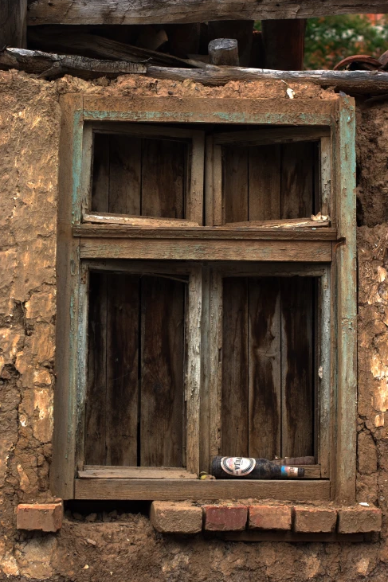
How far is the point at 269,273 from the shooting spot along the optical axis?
3.97m

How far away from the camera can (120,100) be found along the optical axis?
151 inches

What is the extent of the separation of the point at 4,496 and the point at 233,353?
1.27 m

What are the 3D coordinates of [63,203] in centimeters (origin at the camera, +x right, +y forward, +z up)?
(-61, 380, 41)

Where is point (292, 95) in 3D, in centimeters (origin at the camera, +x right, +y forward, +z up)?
(48, 393, 95)

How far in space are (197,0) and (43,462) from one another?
2.23 meters

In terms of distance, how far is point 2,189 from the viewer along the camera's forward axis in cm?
368

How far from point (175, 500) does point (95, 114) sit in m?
1.85

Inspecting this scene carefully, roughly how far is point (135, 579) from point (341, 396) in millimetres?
1246

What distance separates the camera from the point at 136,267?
3.90 meters

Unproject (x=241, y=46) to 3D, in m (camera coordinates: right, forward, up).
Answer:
(0.24, 4.07, 1.23)

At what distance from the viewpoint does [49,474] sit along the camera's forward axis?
365 cm

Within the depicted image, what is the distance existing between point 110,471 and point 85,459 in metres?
0.16

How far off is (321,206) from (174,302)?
2.84ft

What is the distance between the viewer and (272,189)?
4.11 meters

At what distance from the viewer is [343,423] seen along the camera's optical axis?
3751mm

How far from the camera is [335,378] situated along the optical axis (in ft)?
12.5

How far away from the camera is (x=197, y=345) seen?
3895 millimetres
